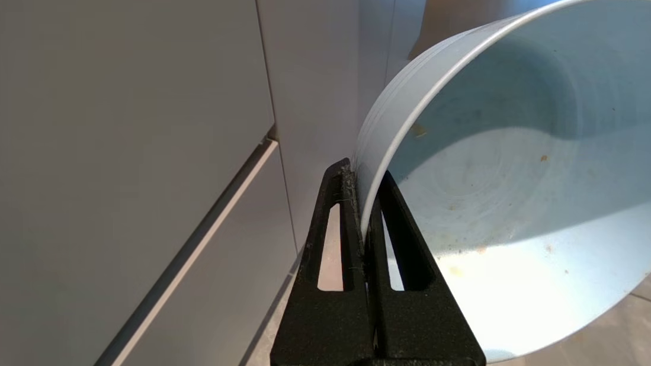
How much more distant from the viewpoint is point <242, 188> than point <12, 52>?
25.0 centimetres

what is distance between point <242, 188> and point <45, 37>
25.6 centimetres

How far is point <207, 93> from where the picture was taken?
32.5 centimetres

Is point <45, 37> nearer to the camera than point <167, 287>, or the other way round?
Point <45, 37>

how far apart point <167, 287> and point <207, 93>
18.4 centimetres

Give me the range from the camera to point <612, 344>.
72.4 centimetres

If I'm looking through this camera, how far away is point <178, 139>?
30.9 centimetres

